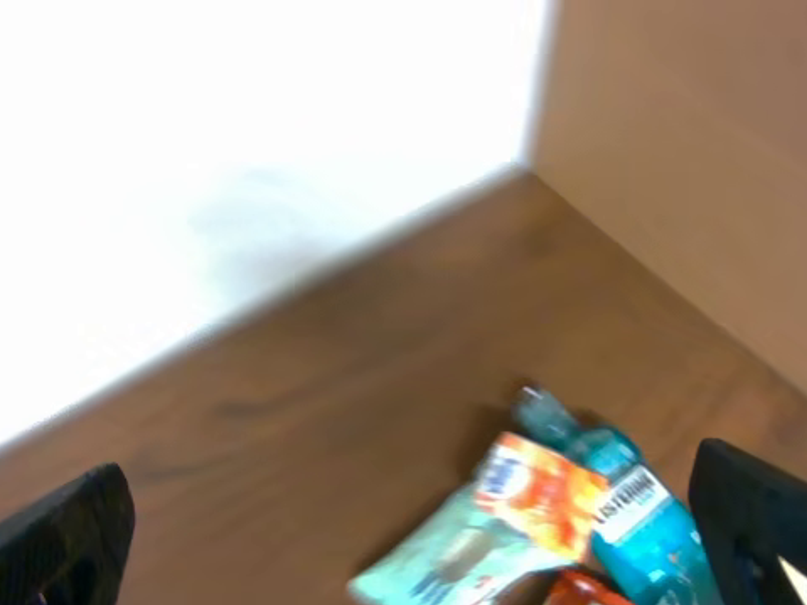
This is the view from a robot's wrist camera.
Operator: How much should the hand move in the plane perpendicular to the gripper's axis to point right at the teal packet at 445,555 in mm? Answer in JSON. Positive means right and down.
Robot: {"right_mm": 30, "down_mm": 228}
Operator: How much reach is still needed along the approach axis to get level with the teal packet at 445,555 in mm? Answer in JSON.
Robot: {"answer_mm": 184}
